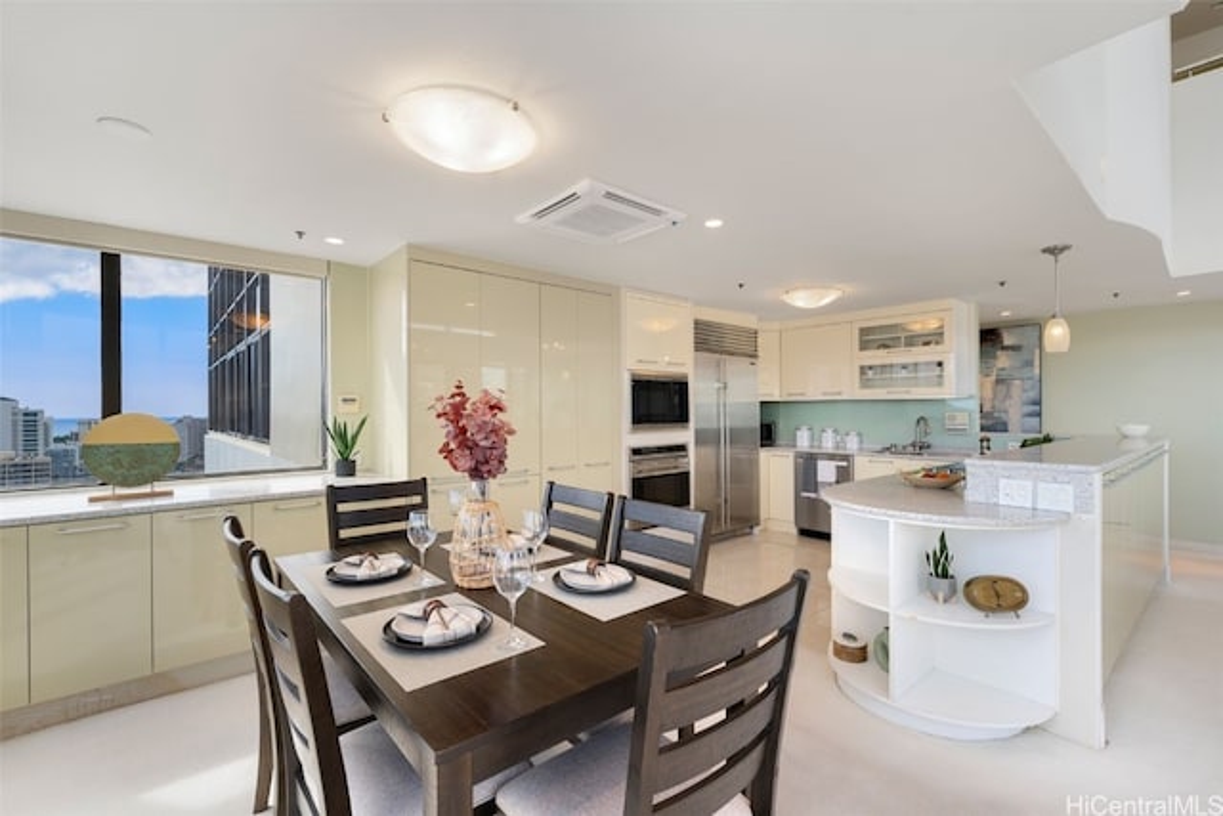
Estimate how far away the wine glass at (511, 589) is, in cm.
126.7
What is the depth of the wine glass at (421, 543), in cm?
178.3
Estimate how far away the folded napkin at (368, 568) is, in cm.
172.9
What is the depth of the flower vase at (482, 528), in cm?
168.6
